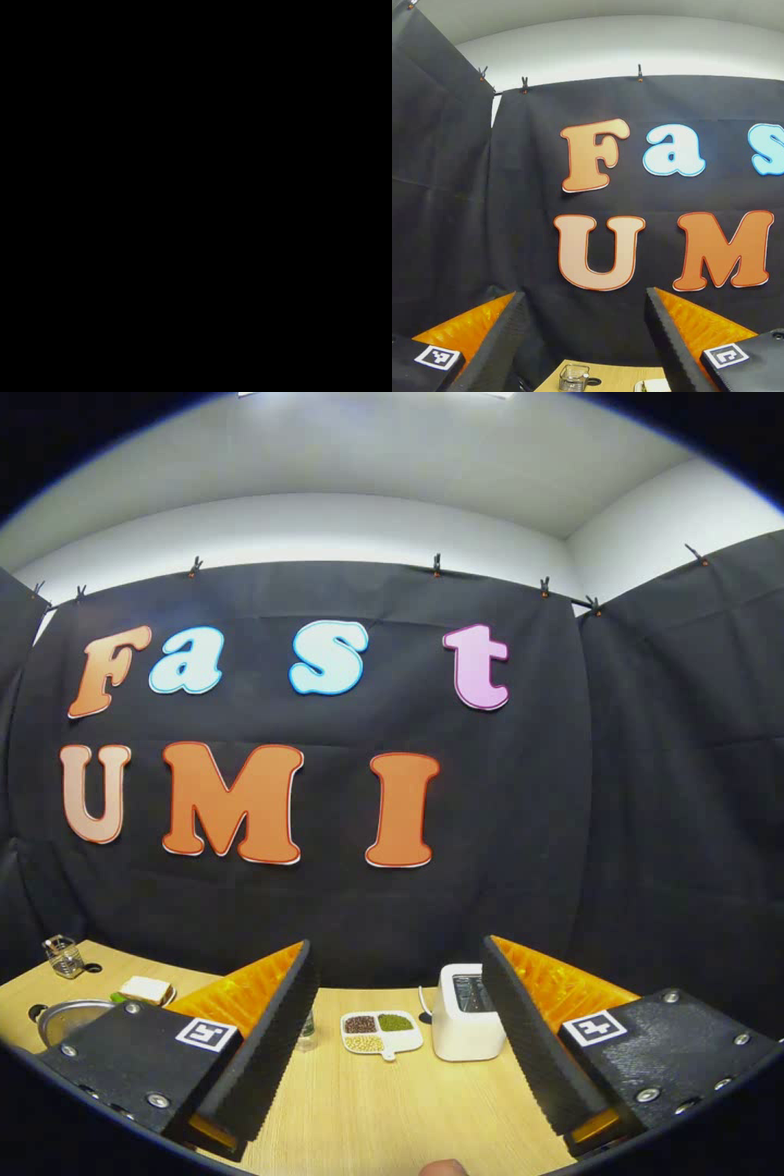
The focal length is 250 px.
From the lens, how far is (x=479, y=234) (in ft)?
3.130

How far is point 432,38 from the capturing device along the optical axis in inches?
24.78

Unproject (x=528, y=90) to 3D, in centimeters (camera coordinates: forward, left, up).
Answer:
(128.6, 34.2, 68.7)

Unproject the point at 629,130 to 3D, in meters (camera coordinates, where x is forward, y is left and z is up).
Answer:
(1.028, -0.178, 0.316)

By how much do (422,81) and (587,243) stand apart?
35.56 inches

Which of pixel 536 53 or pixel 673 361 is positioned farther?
pixel 536 53

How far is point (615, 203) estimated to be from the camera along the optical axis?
93.9 centimetres

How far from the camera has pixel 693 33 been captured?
1920 millimetres

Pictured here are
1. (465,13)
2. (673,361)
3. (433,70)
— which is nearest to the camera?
(673,361)

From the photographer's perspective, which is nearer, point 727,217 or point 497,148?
point 727,217

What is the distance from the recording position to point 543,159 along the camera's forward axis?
1096 millimetres

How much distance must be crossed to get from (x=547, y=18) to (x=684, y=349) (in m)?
3.311

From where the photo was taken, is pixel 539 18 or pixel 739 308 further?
pixel 539 18

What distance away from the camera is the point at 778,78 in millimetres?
924

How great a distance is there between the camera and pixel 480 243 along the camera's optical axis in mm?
952

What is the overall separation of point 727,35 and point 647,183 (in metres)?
2.446

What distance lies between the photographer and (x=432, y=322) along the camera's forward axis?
0.566 metres

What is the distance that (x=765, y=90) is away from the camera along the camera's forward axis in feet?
2.875

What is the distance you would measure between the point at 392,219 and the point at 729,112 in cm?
130.6

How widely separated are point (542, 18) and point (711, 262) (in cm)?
317.3

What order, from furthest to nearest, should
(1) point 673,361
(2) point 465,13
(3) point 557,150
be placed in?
(2) point 465,13 > (3) point 557,150 > (1) point 673,361

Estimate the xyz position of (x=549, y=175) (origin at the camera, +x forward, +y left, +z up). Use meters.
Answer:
(1.062, 0.163, 0.100)

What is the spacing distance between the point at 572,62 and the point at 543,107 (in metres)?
1.287
